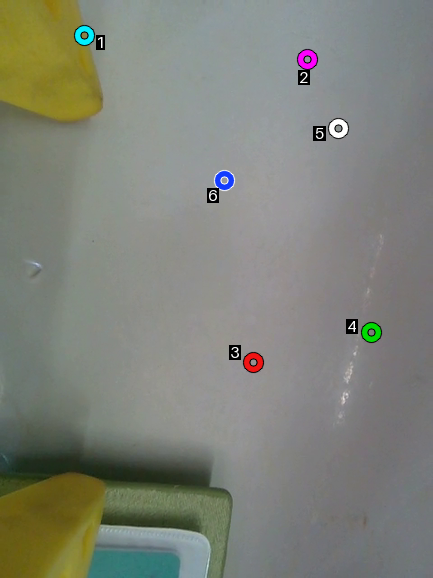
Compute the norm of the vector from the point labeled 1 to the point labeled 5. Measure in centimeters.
7.1 cm
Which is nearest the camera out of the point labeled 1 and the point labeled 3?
The point labeled 1
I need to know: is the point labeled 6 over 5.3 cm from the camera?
Yep
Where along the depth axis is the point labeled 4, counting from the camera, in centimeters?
10.9 cm
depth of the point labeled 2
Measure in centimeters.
10.1 cm
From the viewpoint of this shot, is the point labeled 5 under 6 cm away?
Nope
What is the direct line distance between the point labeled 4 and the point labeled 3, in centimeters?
3.7 cm
